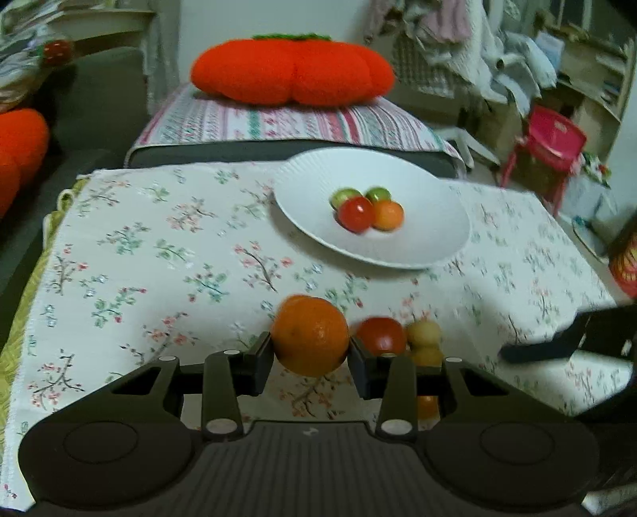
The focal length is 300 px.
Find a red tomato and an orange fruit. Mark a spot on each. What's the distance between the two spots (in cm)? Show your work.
Red tomato: at (354, 214), depth ≈ 28.6 cm
Orange fruit: at (308, 333), depth ≈ 14.0 cm
Offset in the image plane ≈ 9.7 cm
Depth offset = 28.6 - 14.0 = 14.6 cm
Distance = √(offset in the image plane² + depth offset²) = √(9.7² + 14.6²) = 17.5 cm
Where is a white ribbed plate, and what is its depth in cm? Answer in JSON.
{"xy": [436, 227], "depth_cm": 30.4}
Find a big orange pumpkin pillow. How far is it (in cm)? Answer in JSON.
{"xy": [277, 70], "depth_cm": 35.8}
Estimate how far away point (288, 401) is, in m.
0.187
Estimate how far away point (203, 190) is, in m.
0.335
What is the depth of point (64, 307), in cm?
19.6
